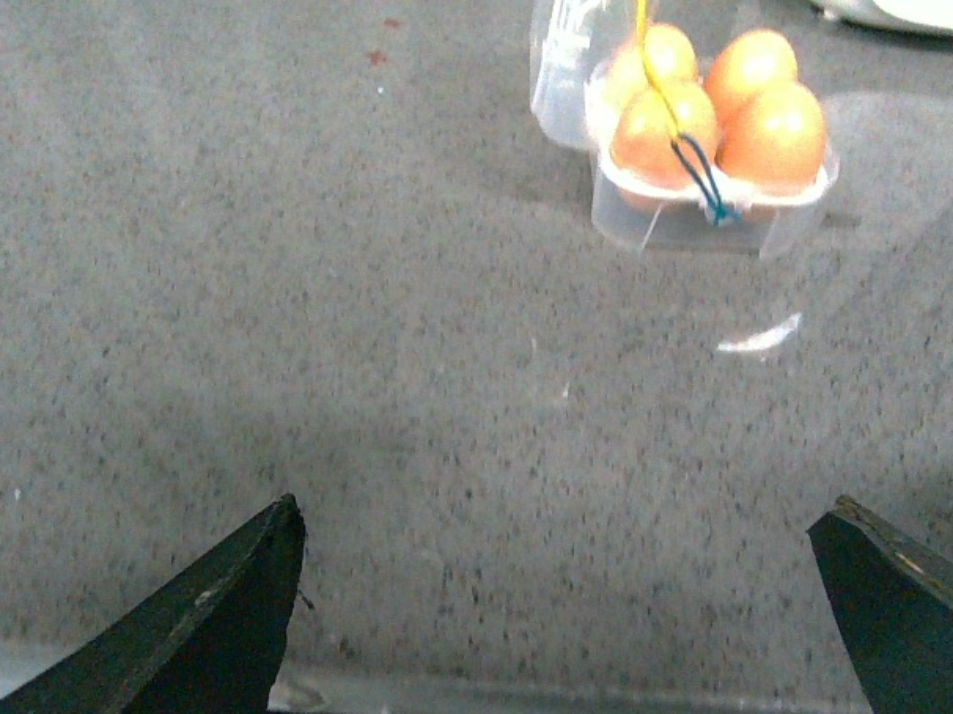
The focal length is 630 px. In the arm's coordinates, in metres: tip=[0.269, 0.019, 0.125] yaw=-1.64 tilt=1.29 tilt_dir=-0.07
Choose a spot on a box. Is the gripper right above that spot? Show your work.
Box: at (661, 224)
Spot straight below the gripper: (528, 695)
Error right in the picture ≈ 0.057 m
Error up in the picture ≈ 0.175 m
Picture right, in the arm's axes = (cos(yaw), sin(yaw)) = (cos(-1.64), sin(-1.64)) = (-0.069, -0.998)
Picture up, in the arm's axes = (-sin(yaw), cos(yaw)) = (0.998, -0.069)
Move = error right × picture right + error up × picture up = 0.057 × (-0.069, -0.998) + 0.175 × (0.998, -0.069) = (0.171, -0.069) m
Target = tip + move = (0.269, 0.019) + (0.171, -0.069) = (0.440, -0.050) m
Distance to move = √(0.171² + (-0.069)²) = 0.184 m
Lined up (within 0.02 m)? 0.184 ≥ 0.02, so no
